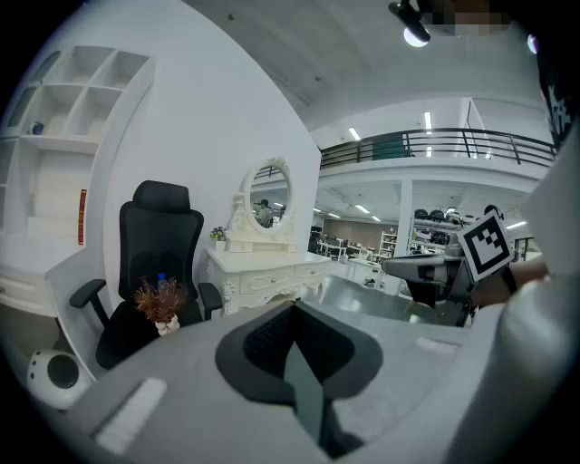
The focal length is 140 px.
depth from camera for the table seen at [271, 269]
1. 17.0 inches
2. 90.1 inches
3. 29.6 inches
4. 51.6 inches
3
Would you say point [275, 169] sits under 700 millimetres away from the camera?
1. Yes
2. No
2
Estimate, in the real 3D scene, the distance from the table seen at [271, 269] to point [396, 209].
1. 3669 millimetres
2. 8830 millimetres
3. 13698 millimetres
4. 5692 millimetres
4
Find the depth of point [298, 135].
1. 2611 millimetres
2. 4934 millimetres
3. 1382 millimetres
3
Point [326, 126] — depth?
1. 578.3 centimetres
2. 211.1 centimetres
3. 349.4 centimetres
3
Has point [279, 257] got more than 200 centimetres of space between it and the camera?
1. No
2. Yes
1
